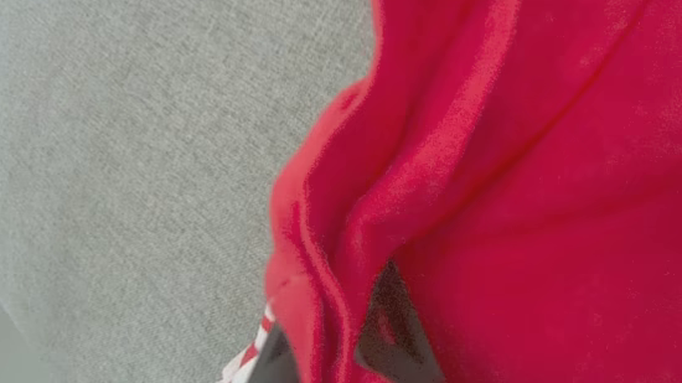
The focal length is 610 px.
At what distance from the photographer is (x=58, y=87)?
0.263 metres

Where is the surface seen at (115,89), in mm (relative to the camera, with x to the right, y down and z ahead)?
(-84, -38, 234)

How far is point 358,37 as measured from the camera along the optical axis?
168mm

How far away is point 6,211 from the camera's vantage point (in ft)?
0.905

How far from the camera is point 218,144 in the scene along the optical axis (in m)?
0.192

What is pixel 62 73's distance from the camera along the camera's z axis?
0.264 meters

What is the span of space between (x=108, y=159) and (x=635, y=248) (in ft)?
0.606

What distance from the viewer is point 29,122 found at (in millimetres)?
274

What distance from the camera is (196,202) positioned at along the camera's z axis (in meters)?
0.193

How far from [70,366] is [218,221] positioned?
98 millimetres

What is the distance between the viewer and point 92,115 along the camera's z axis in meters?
0.241

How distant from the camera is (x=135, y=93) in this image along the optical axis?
22.6 centimetres

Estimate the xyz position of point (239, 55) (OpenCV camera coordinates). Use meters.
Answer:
(-0.032, -0.042, 0.196)

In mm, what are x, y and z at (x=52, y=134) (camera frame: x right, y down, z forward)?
(-119, -23, 259)
